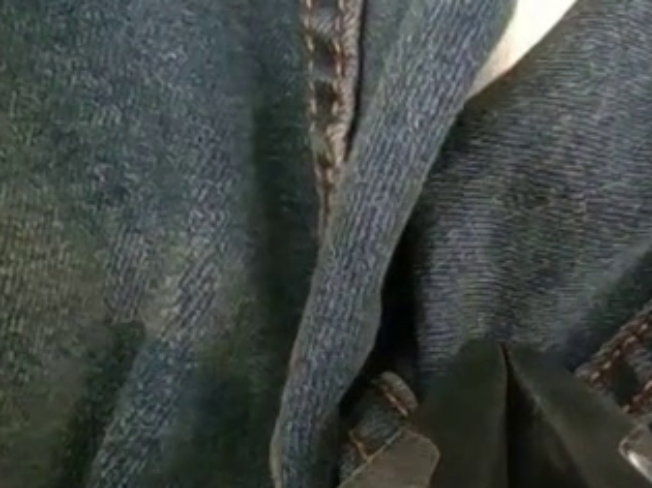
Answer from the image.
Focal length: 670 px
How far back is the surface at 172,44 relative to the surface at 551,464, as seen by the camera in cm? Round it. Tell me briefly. Estimated 4 cm.
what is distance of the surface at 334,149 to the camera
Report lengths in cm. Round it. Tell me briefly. The surface at 334,149 sits about 11 cm away.
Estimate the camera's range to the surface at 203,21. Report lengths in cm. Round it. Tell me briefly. Around 11 cm.
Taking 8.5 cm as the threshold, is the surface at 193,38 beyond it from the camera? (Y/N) Y
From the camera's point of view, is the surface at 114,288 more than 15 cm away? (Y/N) N
